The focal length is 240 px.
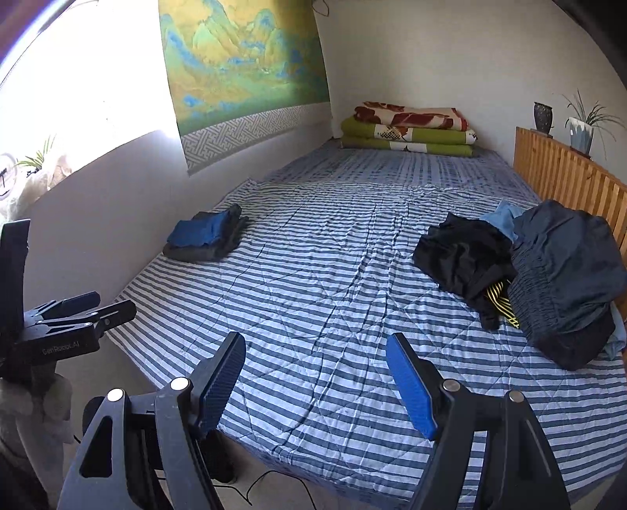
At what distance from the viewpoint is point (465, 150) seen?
3.764 ft

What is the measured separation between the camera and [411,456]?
220 millimetres

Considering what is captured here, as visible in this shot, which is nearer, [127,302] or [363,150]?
[127,302]

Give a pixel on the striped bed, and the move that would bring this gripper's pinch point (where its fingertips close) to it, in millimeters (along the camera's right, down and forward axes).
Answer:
[333,255], offset (40, -71, 434)

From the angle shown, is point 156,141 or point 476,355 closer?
point 476,355

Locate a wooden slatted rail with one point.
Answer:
(568, 181)

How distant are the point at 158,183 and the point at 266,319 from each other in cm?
65.5

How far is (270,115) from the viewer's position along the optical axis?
1094 millimetres

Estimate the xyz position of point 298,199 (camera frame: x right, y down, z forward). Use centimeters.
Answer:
(-6.6, -26.3, 86.6)

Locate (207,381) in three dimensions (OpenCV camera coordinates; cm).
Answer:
(-4.3, 4.4, 8.2)

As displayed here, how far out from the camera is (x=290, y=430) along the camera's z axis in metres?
0.28

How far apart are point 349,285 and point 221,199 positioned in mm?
793

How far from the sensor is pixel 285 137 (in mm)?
1304

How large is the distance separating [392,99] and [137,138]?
5.921 ft

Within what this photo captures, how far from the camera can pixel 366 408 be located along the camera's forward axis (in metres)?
0.29

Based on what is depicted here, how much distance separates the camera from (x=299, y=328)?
0.42 meters

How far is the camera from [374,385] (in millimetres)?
315

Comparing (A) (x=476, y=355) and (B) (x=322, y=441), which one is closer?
(B) (x=322, y=441)

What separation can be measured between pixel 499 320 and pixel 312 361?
0.34m
